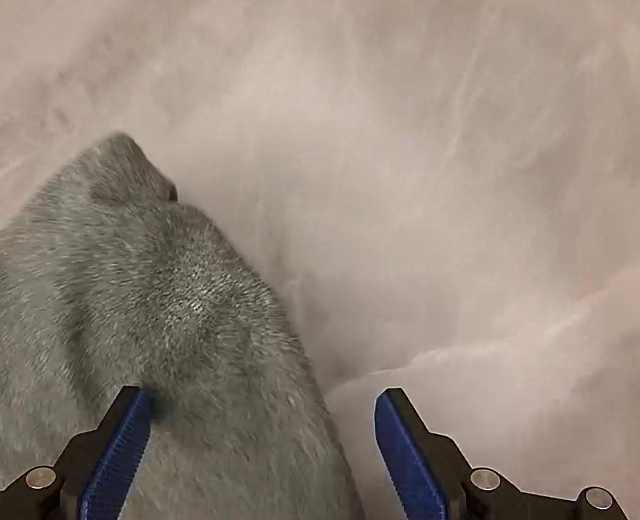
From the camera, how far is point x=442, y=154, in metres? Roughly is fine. That's 0.21 m.
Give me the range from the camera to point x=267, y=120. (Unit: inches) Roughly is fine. That's 9 in.
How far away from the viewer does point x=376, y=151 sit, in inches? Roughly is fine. 8 in or so.
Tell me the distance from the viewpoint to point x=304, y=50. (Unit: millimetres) Roughly 231 mm from the viewpoint.
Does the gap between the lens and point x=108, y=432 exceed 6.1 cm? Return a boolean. True
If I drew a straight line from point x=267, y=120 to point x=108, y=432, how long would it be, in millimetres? Just about 181 mm.
